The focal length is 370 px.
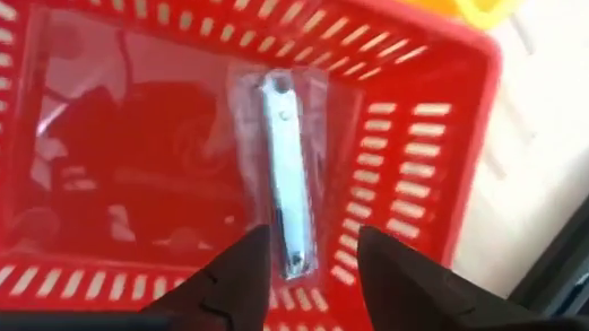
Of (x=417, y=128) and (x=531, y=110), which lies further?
(x=531, y=110)

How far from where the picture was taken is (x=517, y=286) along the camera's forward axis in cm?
19.1

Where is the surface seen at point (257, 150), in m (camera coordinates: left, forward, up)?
(0.014, 0.140, 0.006)

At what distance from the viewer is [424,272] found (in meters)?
0.07

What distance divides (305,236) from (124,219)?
6.6 centimetres

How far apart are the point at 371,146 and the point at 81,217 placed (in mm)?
108

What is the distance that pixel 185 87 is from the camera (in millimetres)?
131

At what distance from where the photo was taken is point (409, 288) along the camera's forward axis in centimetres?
7.2

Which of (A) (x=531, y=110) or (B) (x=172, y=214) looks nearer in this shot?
(B) (x=172, y=214)

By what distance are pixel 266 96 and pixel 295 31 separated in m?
0.03

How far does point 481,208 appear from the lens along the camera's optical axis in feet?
0.58

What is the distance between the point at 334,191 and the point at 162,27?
0.283ft

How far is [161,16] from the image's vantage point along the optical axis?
0.368 ft

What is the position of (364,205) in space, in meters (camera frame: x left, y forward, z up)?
(-0.027, 0.141, -0.015)

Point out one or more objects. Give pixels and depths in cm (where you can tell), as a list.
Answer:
- clear wrapper (285, 174)
- red basket (404, 140): 12.9 cm

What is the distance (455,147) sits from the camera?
4.37 inches

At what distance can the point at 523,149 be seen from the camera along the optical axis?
7.21 inches

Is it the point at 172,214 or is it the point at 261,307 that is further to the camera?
the point at 172,214
